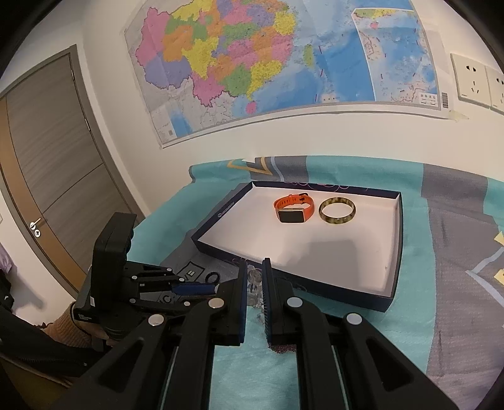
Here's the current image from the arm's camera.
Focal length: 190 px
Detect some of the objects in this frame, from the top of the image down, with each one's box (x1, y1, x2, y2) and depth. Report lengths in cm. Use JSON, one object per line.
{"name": "white shallow box", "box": [192, 181, 403, 311], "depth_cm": 21.1}
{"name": "orange smart watch", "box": [273, 193, 315, 223], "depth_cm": 29.9}
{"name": "brown patterned bracelet", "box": [319, 197, 356, 224], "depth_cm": 27.5}

